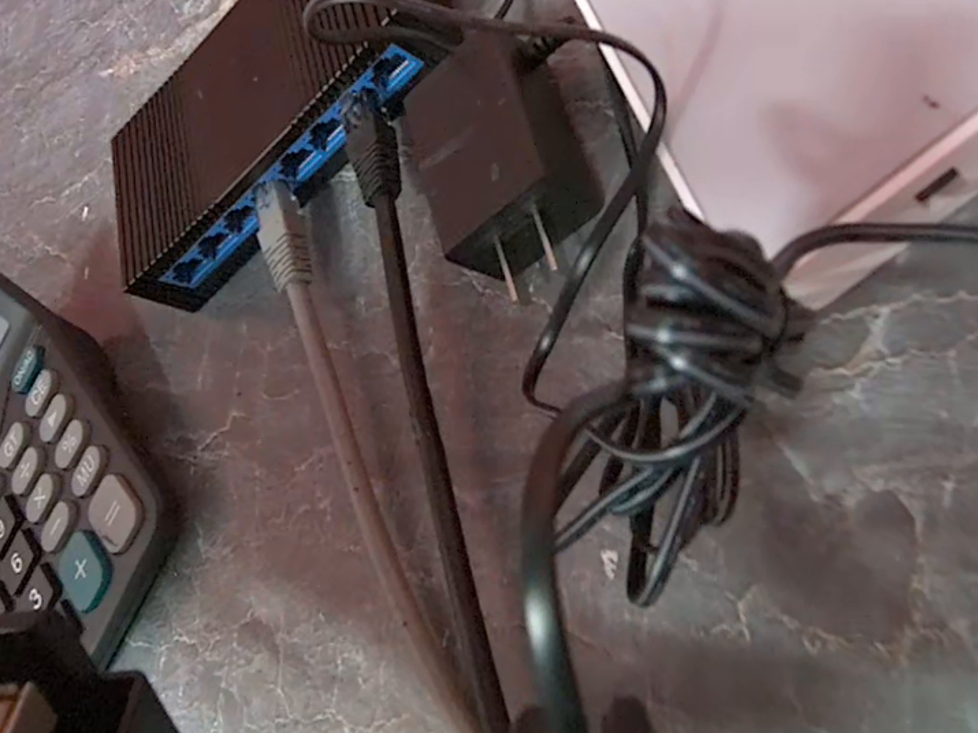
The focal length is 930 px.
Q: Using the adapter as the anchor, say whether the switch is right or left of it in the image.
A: left
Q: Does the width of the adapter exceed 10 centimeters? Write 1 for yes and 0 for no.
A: 0
